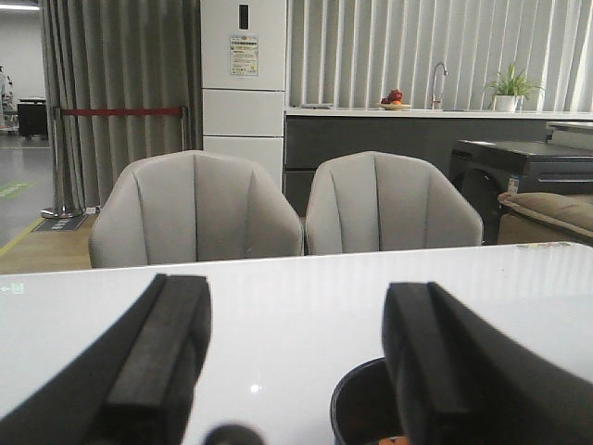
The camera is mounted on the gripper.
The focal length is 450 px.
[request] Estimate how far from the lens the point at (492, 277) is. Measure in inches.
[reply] Somewhere near 33.3 inches.
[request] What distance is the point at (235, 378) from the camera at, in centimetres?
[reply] Close to 53.1 centimetres.
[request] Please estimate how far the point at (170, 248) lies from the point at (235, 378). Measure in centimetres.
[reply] Just about 64.1 centimetres.
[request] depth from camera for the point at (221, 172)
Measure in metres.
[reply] The depth is 1.164 metres.
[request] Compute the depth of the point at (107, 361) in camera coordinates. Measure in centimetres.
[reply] Somewhere near 7.9 centimetres.
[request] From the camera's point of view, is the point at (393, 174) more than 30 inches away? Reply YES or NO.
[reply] YES
